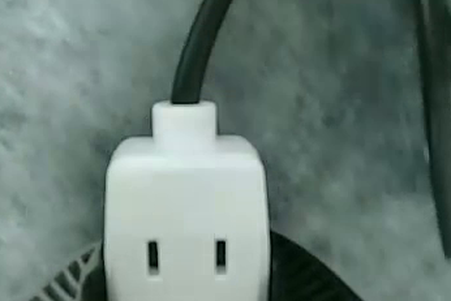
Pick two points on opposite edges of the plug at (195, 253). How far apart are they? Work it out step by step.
True span ≈ 3.0 cm
Opposite edges: (104, 253), (269, 253)
Span in the image = 269 - 104 = 165 px
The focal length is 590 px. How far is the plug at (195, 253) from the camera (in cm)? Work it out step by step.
Depth = focal length × true span / span in the image = 590 × 3.0 / 165 = 10.7 cm
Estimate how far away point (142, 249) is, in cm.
10.5
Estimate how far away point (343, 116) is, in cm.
12.5
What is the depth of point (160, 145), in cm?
10.5
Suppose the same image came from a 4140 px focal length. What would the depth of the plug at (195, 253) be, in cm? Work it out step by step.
Depth = focal length × true span / span in the image = 4140 × 3.0 / 165 = 75.3 cm
